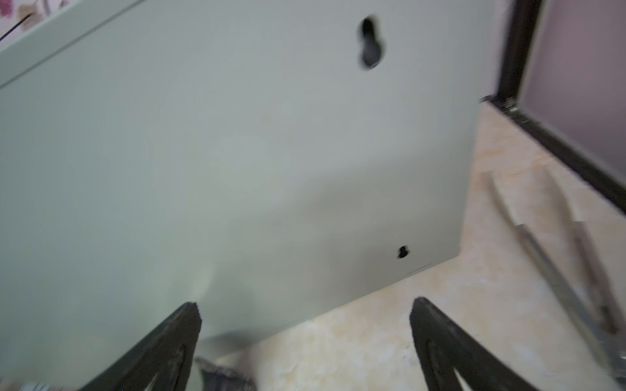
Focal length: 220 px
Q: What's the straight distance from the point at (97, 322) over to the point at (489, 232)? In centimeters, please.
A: About 46.4 centimeters
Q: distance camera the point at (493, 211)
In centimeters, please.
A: About 31.2 centimeters
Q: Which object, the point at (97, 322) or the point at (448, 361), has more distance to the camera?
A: The point at (97, 322)
